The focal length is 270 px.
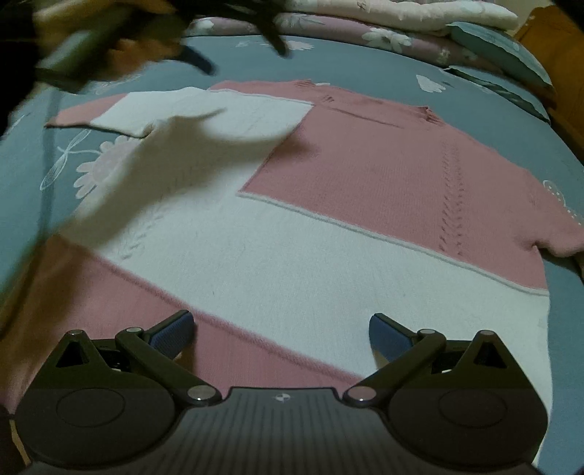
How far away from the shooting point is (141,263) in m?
0.175

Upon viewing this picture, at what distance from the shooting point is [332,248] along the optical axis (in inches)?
7.21

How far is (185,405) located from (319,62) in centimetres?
62.5

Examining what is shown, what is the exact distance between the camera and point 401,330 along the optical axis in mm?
102

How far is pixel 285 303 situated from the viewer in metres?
0.159

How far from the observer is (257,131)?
276 mm

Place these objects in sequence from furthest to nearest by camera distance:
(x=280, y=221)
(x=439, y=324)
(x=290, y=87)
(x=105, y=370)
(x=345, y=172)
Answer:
(x=290, y=87)
(x=345, y=172)
(x=280, y=221)
(x=439, y=324)
(x=105, y=370)

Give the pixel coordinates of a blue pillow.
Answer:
(500, 54)

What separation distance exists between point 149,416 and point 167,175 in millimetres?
228

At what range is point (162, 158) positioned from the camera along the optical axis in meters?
0.249

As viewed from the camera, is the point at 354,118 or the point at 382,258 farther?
the point at 354,118

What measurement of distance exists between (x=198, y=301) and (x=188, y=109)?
0.931 feet

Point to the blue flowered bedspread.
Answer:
(401,73)

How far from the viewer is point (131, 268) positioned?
172 millimetres

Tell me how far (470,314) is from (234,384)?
157mm

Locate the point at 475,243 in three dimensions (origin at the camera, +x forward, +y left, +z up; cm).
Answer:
(18.5, -16.0, 0.7)

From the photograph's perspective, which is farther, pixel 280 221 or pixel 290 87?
pixel 290 87

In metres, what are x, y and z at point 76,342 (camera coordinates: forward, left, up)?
(0.070, 0.071, -0.031)

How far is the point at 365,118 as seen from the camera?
30.2cm
